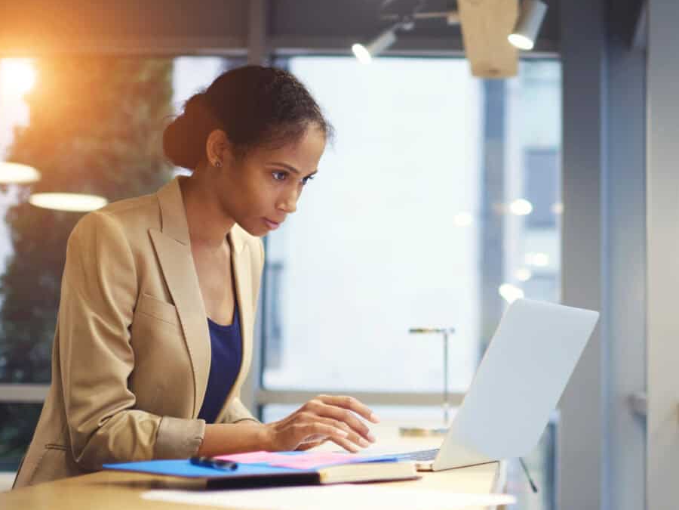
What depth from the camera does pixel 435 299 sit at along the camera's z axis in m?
4.29

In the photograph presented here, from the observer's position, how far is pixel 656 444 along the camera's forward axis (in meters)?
2.59

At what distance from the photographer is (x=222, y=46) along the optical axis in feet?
14.5

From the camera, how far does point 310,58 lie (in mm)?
4478

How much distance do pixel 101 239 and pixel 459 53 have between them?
3.15 metres

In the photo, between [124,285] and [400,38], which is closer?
[124,285]

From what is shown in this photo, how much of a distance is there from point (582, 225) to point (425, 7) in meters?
1.34

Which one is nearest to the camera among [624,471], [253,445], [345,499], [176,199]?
[345,499]

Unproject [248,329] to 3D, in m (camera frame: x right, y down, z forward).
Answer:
(-0.19, 0.16, 1.86)

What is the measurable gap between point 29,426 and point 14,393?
0.60 feet

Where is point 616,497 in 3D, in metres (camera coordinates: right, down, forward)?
(1.26, 1.10, 3.97)

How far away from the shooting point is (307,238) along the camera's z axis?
4380mm

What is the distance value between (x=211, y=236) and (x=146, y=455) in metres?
0.58

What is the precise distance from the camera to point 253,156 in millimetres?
1762

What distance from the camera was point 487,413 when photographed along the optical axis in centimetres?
135

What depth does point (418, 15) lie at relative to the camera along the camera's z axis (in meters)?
3.85

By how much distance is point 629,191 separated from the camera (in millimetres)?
4083

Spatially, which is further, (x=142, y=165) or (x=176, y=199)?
(x=142, y=165)

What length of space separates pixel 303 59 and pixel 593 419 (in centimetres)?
226

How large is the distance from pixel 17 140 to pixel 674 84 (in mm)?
3207

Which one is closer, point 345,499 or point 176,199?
point 345,499

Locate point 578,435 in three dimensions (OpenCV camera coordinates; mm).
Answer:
(1093, 825, 3998)

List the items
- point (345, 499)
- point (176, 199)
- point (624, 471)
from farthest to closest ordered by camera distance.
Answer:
point (624, 471), point (176, 199), point (345, 499)
